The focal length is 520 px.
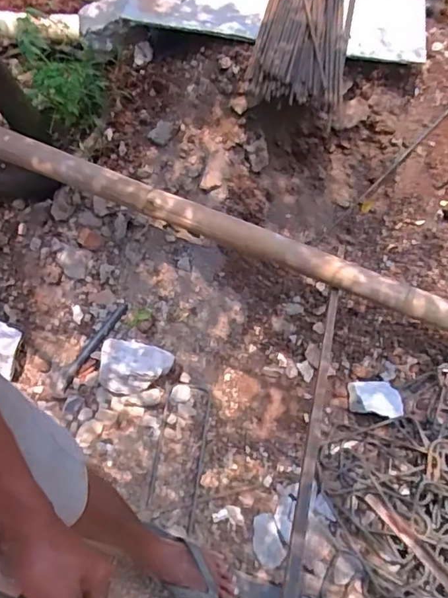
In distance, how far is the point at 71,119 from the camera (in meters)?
1.42

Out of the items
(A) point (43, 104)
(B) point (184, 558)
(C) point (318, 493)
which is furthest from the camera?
(A) point (43, 104)

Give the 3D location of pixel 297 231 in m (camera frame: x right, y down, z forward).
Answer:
(0.195, -0.181, 1.382)

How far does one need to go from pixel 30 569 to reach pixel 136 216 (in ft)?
3.42

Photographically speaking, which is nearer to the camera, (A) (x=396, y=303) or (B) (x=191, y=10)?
(A) (x=396, y=303)

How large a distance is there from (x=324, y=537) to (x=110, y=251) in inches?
35.11

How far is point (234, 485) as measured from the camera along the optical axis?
1.29m

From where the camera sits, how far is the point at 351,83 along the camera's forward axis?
1316mm

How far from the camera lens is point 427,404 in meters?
1.32

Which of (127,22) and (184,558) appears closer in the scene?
(184,558)

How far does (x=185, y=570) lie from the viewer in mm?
1116

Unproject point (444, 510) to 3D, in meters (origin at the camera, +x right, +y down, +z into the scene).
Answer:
(0.479, 0.457, 1.174)

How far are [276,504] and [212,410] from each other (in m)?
0.27

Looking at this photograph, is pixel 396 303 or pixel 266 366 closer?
pixel 396 303

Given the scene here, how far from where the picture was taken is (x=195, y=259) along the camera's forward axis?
1.40 metres

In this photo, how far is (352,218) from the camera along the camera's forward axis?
4.643 feet

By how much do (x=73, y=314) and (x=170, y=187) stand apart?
0.45 m

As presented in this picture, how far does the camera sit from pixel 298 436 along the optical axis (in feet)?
4.33

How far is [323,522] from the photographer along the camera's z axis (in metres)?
1.24

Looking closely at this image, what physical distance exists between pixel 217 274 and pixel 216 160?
0.29 meters

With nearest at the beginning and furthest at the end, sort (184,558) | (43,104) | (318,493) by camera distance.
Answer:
1. (184,558)
2. (318,493)
3. (43,104)

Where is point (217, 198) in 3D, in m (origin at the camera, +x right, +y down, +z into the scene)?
(-0.016, -0.257, 1.315)

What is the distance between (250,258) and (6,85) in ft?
2.38
